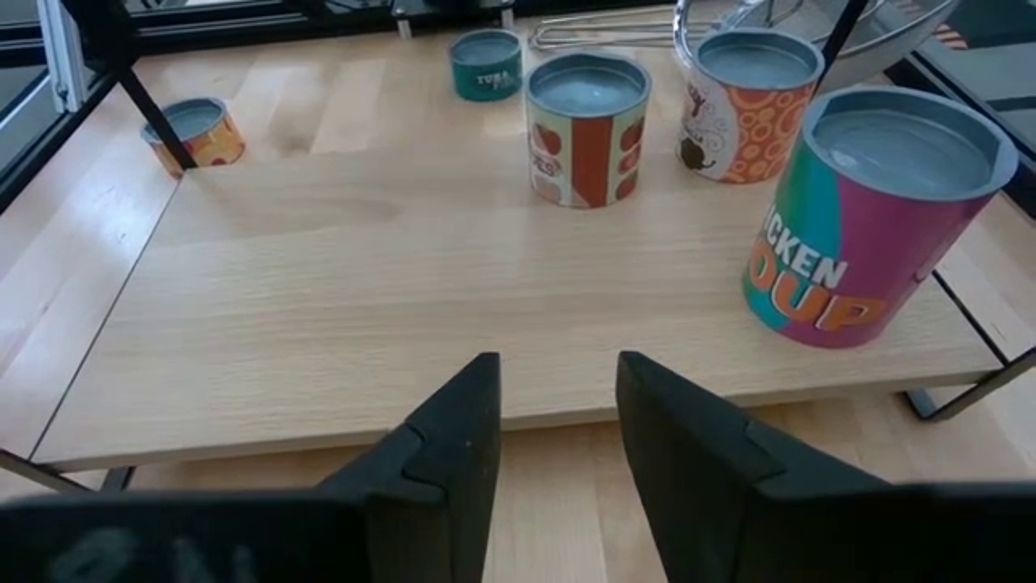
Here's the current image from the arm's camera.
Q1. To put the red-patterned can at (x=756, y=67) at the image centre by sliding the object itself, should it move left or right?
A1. left

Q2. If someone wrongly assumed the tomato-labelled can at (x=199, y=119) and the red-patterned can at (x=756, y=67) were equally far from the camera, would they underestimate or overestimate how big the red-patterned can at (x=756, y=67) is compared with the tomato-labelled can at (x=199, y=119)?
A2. overestimate

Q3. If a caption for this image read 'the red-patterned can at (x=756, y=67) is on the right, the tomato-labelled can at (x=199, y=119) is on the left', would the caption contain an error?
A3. no

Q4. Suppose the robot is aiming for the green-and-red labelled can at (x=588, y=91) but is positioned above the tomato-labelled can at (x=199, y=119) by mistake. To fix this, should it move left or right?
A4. right

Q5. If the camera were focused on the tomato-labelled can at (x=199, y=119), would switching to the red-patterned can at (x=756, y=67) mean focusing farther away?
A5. no

